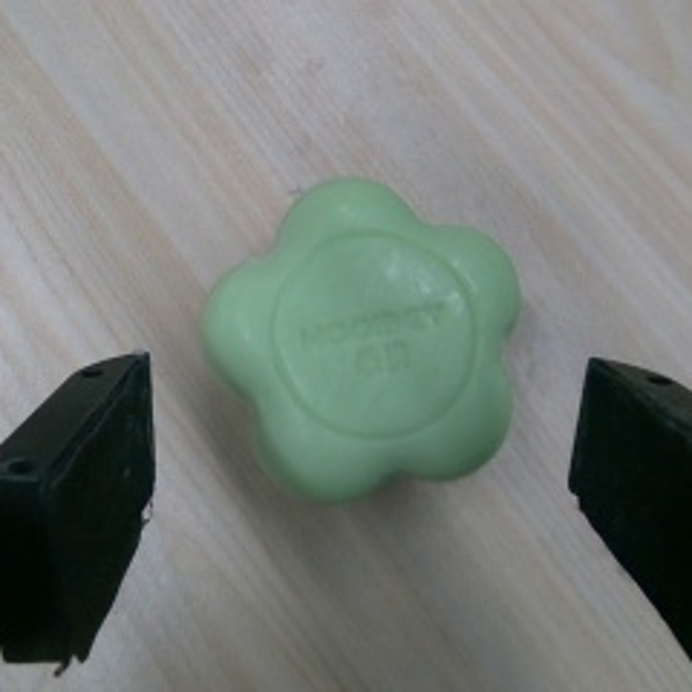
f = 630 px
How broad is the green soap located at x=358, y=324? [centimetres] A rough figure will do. About 6 centimeters across.
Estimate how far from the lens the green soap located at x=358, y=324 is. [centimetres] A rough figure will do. Depth: 12 centimeters.
